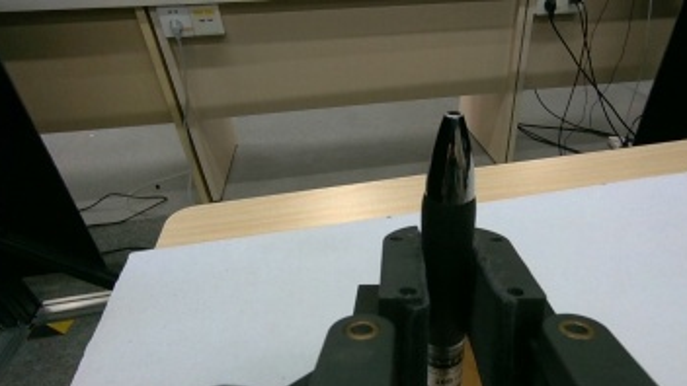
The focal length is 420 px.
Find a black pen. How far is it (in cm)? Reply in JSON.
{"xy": [449, 201], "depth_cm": 9.2}
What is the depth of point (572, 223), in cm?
34.3
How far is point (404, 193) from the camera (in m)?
0.422
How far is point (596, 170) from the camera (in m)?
0.455
